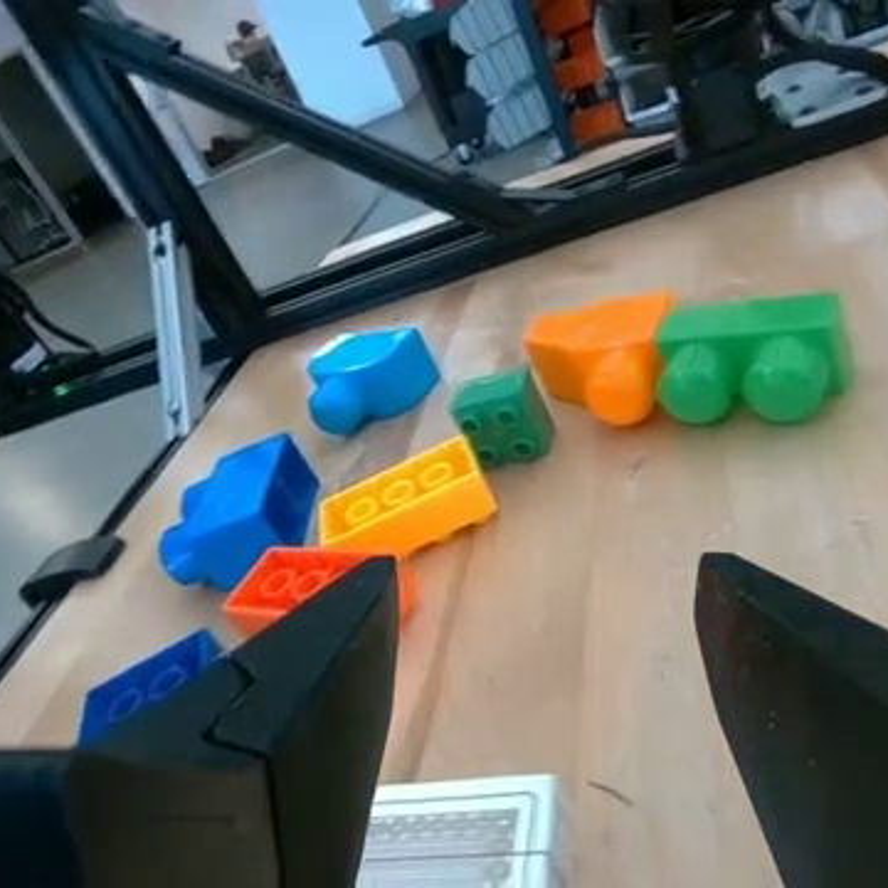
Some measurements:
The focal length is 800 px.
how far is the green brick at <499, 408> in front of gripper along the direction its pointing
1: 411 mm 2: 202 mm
2: 202 mm
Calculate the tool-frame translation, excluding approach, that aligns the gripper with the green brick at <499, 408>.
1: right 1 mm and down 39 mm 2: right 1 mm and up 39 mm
1: right 1 mm and down 39 mm
